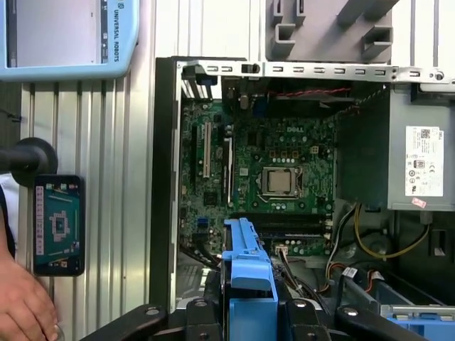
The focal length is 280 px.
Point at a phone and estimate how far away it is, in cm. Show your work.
Position in the image: (59, 195)
Endpoints: (59, 175), (59, 275)
Span in pixels = 275 - 175 = 100 px
Actual span ~ 16.4 cm
Depth = focal length * actual span / span in pixels = 280 * 16.4 / 100 = 45.9 cm
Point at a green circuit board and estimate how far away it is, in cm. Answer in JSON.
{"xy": [279, 158], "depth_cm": 44.9}
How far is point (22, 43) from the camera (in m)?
0.437
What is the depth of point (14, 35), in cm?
43.7
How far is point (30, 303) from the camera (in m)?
0.424
